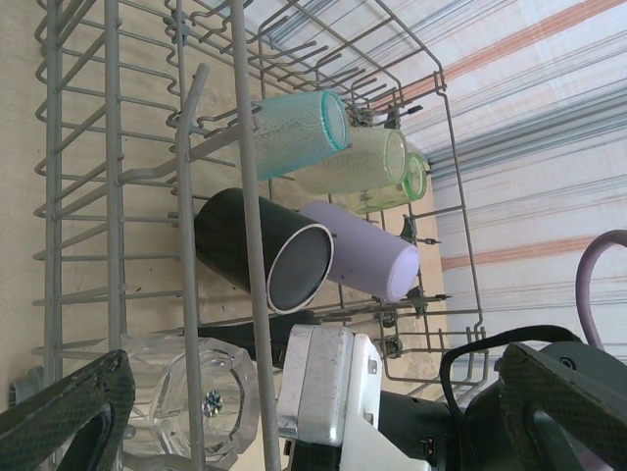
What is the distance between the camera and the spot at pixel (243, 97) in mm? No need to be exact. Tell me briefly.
It's 127 mm away.
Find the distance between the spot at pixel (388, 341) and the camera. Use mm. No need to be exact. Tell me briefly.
Its depth is about 586 mm.
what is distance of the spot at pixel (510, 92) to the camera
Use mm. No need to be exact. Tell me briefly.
Estimated at 720 mm.
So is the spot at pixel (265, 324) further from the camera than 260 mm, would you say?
no
